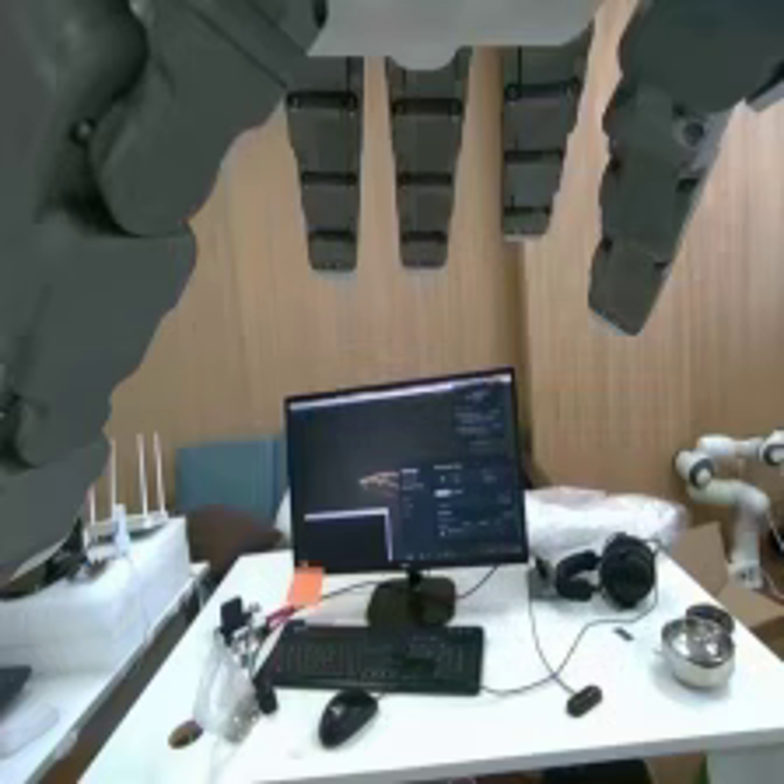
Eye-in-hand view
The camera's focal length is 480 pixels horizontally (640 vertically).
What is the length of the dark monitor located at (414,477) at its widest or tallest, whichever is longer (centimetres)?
About 52.4 centimetres.
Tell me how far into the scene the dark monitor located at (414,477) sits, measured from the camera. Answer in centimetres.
About 109.1 centimetres.
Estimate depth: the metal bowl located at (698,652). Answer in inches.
About 31.4 inches.
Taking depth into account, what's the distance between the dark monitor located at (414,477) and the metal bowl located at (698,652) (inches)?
About 22.8 inches.
